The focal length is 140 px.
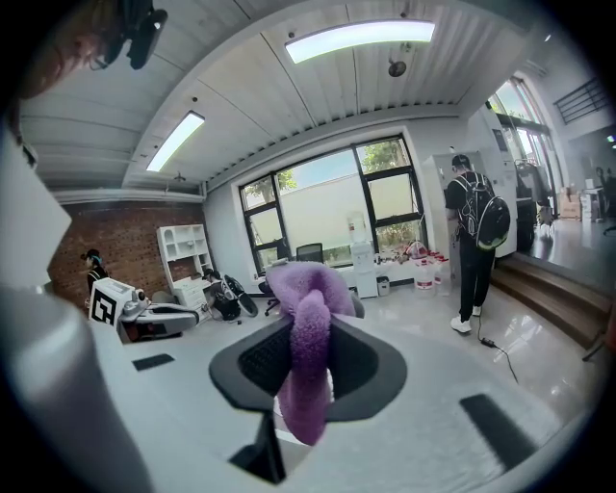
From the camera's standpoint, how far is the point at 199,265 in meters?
2.726

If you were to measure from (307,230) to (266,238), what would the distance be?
0.999 metres

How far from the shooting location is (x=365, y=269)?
79.12 inches

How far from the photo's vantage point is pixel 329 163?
2.578 metres

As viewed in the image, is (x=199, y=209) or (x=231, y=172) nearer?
(x=231, y=172)

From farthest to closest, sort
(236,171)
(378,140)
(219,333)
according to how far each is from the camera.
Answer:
(236,171) → (378,140) → (219,333)

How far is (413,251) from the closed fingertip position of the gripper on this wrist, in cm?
258.9

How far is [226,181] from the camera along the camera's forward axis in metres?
2.895

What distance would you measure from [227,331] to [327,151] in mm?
3540

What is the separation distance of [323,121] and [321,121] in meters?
0.035

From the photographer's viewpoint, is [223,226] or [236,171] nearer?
[236,171]

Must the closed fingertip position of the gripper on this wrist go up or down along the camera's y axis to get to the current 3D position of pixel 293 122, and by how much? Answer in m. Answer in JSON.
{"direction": "up", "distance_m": 1.923}

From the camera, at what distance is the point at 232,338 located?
5.444 feet

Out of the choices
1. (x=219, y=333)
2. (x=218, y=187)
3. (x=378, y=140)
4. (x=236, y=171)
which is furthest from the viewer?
(x=218, y=187)

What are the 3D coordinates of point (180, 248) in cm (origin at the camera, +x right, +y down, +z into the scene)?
(-261.4, 14.5, 235.1)

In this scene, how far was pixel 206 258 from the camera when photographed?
2.949 m

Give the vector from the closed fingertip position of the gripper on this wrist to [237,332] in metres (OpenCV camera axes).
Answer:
(-1.058, 1.282, 1.683)

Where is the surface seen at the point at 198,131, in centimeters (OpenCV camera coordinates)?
(-156.3, -155.2, 143.4)

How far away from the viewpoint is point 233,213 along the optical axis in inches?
115.91

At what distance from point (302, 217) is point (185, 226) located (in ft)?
8.331

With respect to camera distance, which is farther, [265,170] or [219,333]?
[265,170]

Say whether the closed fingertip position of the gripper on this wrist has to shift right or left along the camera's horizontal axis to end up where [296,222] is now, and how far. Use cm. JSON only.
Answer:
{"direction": "left", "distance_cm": 25.7}

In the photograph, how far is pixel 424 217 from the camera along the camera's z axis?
6.756 feet

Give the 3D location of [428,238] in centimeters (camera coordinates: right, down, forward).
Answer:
(200.2, -5.8, 203.9)

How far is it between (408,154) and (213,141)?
3.253 m

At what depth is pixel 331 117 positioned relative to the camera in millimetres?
1913

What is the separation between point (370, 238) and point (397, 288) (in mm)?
966
